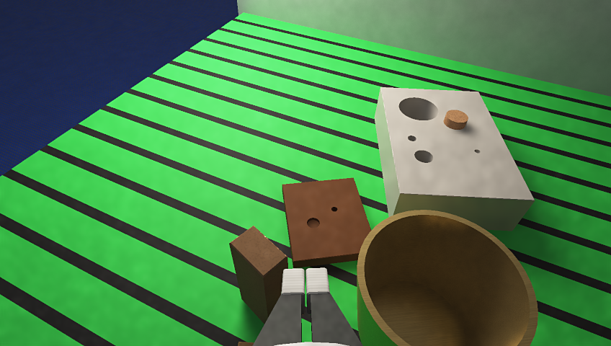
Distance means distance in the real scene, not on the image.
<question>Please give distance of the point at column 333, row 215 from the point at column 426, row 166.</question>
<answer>10 cm</answer>
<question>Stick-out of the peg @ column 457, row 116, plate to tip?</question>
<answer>1 cm</answer>
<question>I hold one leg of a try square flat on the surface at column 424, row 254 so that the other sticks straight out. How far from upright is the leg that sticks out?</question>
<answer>82 degrees</answer>
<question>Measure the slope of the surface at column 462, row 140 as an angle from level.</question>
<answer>0 degrees</answer>
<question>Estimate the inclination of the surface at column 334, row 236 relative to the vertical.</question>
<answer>90 degrees</answer>
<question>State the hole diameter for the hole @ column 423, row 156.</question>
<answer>2 cm</answer>
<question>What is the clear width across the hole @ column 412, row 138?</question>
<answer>1 cm</answer>
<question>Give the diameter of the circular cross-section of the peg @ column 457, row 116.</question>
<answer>2 cm</answer>
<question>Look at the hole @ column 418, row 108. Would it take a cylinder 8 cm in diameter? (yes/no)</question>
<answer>no</answer>
